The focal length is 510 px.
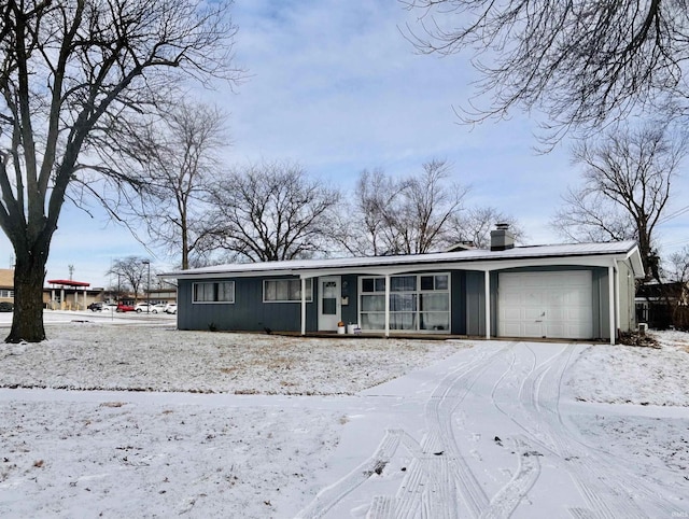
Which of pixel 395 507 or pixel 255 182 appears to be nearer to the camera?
pixel 395 507

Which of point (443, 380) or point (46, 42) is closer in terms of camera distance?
point (443, 380)

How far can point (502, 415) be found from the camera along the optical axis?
19.2 ft

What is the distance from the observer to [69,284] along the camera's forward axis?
61.7 m

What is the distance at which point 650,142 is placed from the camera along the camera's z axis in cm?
2194

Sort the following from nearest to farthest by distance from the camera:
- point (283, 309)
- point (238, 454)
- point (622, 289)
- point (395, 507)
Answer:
point (395, 507)
point (238, 454)
point (622, 289)
point (283, 309)

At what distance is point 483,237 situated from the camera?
41.3 m

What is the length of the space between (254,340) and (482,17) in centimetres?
1203

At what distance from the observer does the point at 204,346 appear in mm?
13539

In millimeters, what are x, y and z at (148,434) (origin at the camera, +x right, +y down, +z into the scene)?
(-1937, 1724, 5055)

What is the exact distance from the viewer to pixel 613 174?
32.0 metres

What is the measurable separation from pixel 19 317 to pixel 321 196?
2548 centimetres

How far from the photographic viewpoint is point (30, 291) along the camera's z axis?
1309 centimetres

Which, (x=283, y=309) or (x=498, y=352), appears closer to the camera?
(x=498, y=352)

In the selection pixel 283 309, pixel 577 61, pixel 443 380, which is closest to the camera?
pixel 577 61

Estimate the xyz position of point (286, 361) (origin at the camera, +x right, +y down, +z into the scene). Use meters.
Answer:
(-1.18, 2.09, 10.54)

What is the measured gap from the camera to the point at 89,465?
4066mm

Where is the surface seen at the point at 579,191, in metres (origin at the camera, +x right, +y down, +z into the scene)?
(15.70, -4.56, 34.22)

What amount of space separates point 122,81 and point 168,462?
467 inches

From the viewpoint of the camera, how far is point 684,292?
67.8 feet

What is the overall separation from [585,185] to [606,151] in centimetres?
370

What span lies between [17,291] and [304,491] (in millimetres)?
12482

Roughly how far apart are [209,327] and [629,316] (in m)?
15.5
